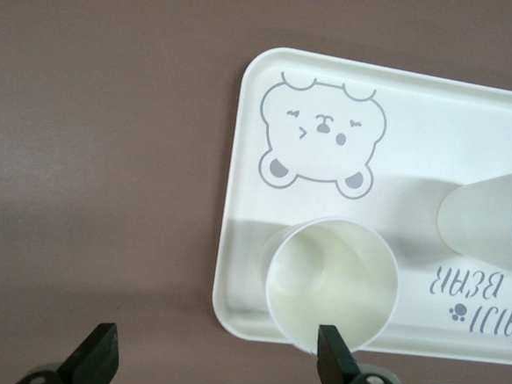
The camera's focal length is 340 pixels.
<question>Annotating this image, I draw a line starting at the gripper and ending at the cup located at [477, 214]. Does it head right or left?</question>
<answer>right</answer>
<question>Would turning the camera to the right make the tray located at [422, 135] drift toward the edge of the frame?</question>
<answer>no</answer>
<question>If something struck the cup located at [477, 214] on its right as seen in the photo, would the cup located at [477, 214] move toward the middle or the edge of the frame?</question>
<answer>the middle</answer>
